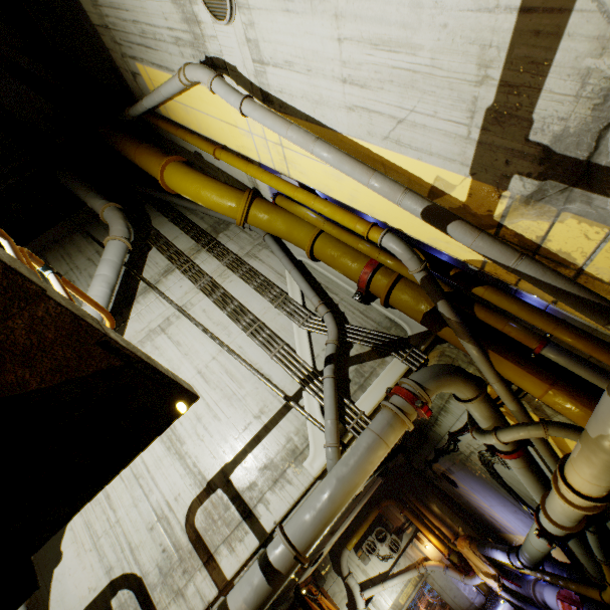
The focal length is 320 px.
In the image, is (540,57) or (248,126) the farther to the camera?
(248,126)

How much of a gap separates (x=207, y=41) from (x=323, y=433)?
7123mm

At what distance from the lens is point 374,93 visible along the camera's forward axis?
12.5ft

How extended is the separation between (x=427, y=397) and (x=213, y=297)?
18.0ft

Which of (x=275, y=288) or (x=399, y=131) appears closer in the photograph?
(x=399, y=131)

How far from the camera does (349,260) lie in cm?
694

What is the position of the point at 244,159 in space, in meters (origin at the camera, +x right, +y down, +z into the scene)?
(-1.40, -3.39, 7.44)

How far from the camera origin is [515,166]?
10.6 ft

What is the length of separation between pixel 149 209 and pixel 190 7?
6802mm

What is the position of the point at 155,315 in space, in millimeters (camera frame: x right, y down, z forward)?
(-3821, 248, 8259)

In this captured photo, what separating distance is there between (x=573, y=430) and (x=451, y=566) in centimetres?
1810

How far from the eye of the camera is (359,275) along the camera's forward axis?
22.4 ft

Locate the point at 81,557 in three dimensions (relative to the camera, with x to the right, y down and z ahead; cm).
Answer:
(-382, 432, 562)

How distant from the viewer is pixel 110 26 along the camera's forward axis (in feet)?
25.4

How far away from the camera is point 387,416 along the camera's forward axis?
211 inches

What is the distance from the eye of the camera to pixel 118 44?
8134mm

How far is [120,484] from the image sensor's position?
20.2 feet

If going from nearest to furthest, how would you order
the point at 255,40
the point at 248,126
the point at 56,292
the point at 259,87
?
the point at 56,292 < the point at 255,40 < the point at 259,87 < the point at 248,126

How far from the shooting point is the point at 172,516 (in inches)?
224

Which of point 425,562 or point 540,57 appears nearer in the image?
point 540,57

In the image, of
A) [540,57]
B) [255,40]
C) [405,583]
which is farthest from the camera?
[405,583]

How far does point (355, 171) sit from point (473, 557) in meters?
20.1

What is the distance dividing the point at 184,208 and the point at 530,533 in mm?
12864
